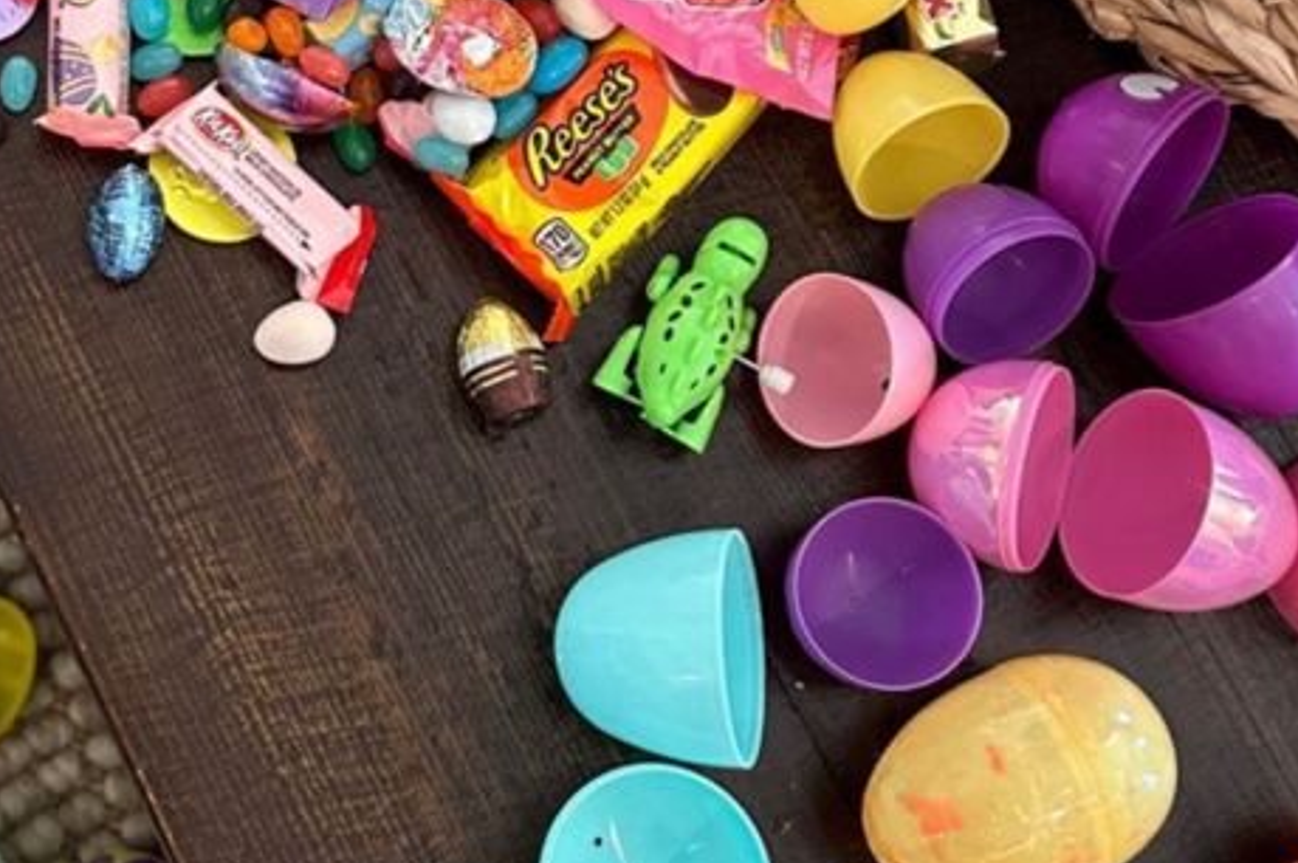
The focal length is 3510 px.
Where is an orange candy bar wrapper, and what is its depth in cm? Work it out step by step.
Location: (596, 173)
Edges: (500, 255), (692, 86)
Apparent span = sqrt((692 - 500)**2 + (255 - 86)**2) = 256 px
Physical span ~ 6.8 cm
Distance = focal length * physical span / apparent span = 3510 * 6.8 / 256 = 93.2 cm
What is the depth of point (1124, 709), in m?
0.916
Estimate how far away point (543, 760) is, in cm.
91.9
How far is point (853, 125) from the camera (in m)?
0.935
